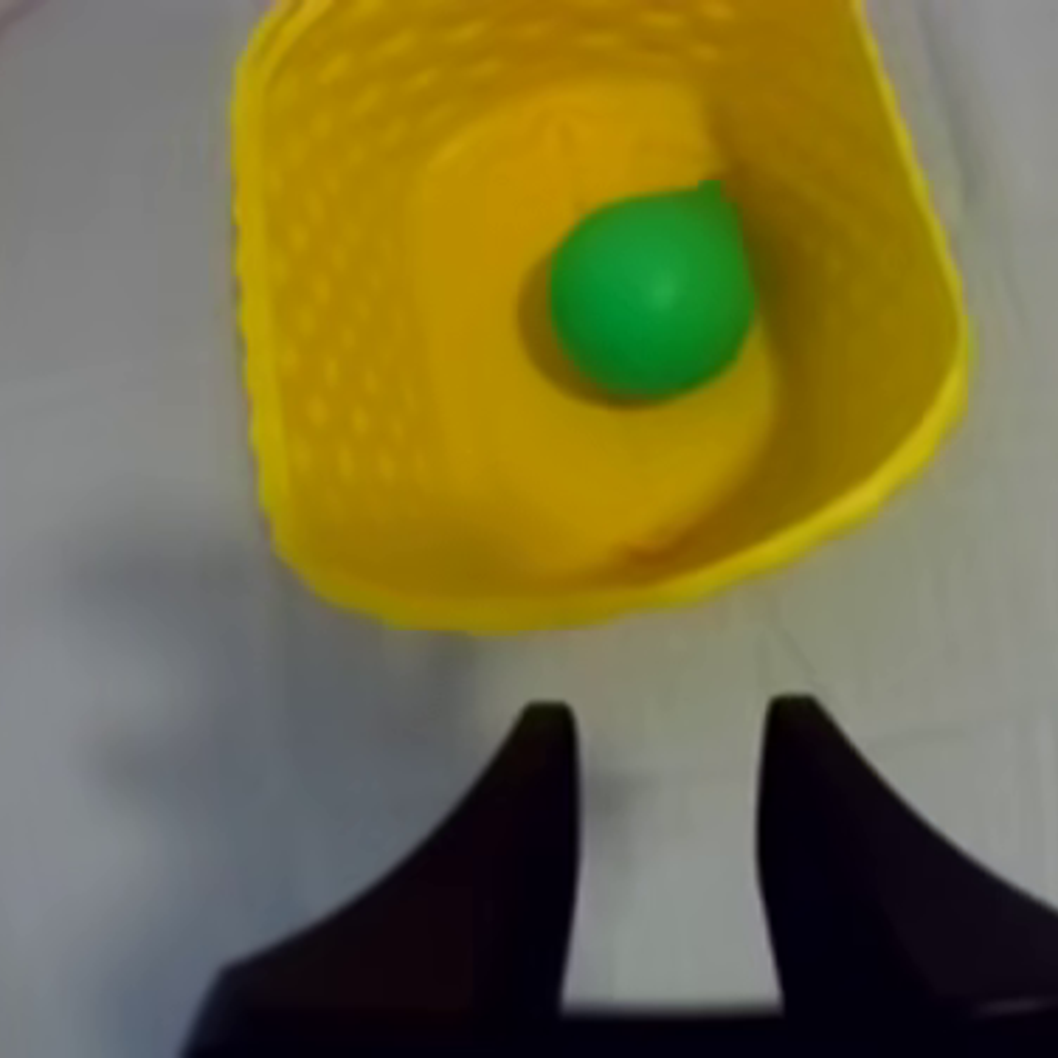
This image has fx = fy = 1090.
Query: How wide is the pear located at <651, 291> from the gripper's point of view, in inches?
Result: ~3 inches
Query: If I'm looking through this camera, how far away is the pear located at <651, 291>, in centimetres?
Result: ~34 centimetres
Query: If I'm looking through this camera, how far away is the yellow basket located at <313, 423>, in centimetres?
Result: ~30 centimetres
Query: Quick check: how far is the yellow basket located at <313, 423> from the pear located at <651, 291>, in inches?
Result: ~4 inches
